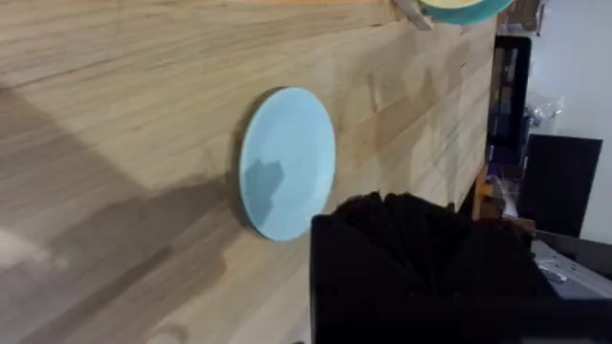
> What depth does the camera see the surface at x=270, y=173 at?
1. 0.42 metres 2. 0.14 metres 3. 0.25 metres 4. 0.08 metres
3
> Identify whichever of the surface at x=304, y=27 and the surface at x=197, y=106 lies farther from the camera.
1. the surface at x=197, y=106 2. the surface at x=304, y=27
2
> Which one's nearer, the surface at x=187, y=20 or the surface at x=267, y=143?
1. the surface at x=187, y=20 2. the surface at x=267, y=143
1
